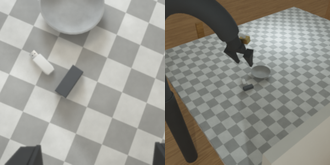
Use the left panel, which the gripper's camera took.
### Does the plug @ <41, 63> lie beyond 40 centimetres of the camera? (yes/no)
no

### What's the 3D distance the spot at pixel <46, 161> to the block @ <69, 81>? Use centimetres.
Around 13.6 centimetres.

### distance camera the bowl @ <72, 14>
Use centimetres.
Roughly 30.7 centimetres from the viewpoint.

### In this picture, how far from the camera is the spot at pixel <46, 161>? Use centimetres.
The depth is 27.7 centimetres.

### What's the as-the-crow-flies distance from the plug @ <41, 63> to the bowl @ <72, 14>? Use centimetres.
Somewhere around 10.5 centimetres.

